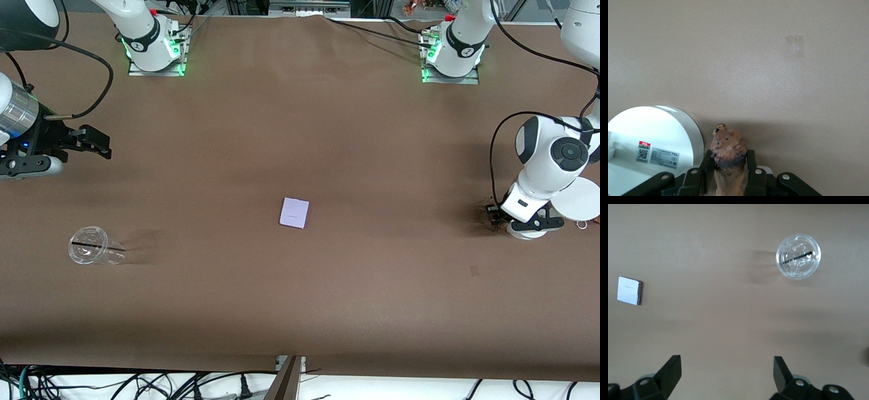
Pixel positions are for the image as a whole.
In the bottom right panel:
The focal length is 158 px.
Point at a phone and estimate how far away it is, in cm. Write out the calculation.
Pixel: (628, 290)
Opposite edges: (627, 303), (630, 278)
Span in pixels = √((630 - 627)² + (303 - 278)²) = 25 px
Actual span ≈ 8.8 cm
Depth = focal length × actual span / span in pixels = 158 × 8.8 / 25 = 55.6 cm
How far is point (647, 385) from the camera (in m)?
0.102
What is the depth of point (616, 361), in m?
0.609
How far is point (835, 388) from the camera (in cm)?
9.5
